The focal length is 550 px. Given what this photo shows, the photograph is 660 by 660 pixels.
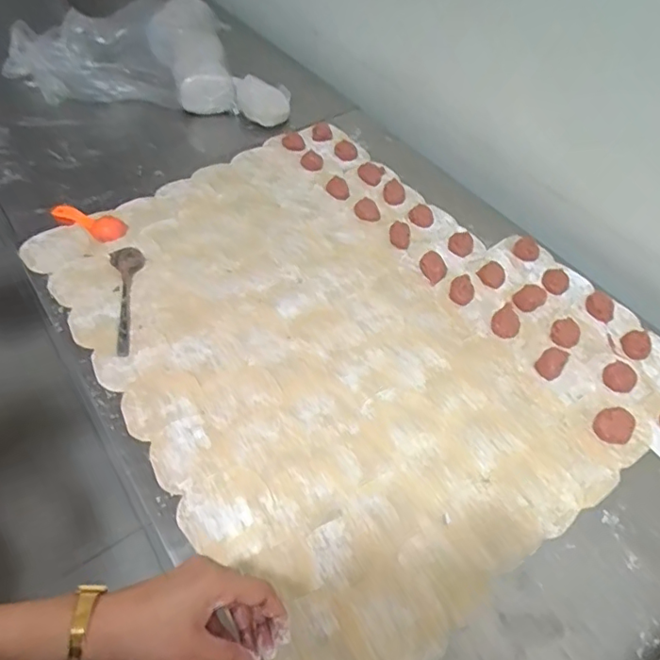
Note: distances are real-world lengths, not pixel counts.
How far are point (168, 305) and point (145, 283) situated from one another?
5.2 centimetres

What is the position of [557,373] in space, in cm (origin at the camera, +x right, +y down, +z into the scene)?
(25.7, 4.9, 61.7)

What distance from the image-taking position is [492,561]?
49.5cm

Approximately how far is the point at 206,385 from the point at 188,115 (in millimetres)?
519

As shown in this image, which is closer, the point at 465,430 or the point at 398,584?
the point at 398,584

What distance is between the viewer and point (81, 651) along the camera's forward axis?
34.4 cm

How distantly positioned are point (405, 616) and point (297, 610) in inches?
3.64

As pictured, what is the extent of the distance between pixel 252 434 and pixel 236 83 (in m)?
0.57

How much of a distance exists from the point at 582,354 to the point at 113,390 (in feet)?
1.76

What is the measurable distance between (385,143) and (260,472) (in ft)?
2.14

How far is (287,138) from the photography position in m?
0.88

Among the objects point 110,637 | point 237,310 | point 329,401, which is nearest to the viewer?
point 110,637

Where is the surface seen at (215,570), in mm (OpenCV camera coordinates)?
(-83, 174, 394)

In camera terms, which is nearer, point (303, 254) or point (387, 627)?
point (387, 627)

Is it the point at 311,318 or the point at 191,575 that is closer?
the point at 191,575

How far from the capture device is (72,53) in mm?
851

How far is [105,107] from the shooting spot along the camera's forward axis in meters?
0.96

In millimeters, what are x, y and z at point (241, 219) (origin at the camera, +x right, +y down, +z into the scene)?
(-123, -155, 763)

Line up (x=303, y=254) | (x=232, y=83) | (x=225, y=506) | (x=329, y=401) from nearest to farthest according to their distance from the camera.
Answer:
(x=225, y=506), (x=329, y=401), (x=303, y=254), (x=232, y=83)

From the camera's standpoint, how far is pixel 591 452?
0.56 metres

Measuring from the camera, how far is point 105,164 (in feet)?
2.86

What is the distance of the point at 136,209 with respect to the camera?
2.502ft

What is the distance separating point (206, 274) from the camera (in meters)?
0.70
